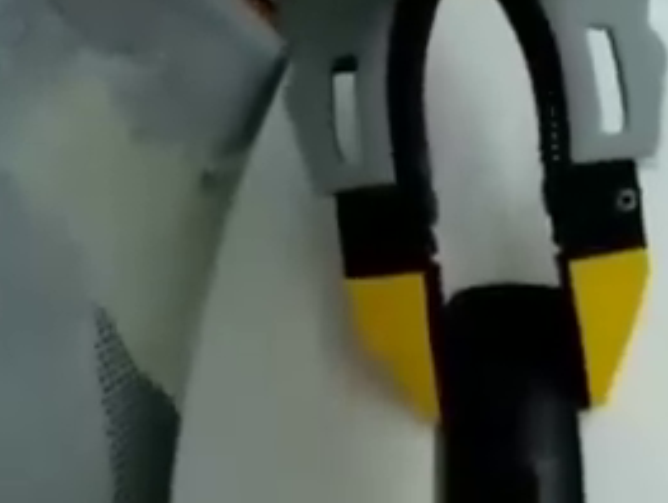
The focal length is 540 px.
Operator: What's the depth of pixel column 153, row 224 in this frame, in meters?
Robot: 1.131 meters, roughly.
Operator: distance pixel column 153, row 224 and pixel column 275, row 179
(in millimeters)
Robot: Around 970 millimeters.
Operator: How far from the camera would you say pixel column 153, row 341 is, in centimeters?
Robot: The camera is 104.8 centimeters from pixel column 153, row 341.
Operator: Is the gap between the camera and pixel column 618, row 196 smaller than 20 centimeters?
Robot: Yes.
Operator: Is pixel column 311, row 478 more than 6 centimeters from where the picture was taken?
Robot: Yes.
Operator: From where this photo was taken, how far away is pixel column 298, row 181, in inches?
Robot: It's 9.0 inches away.
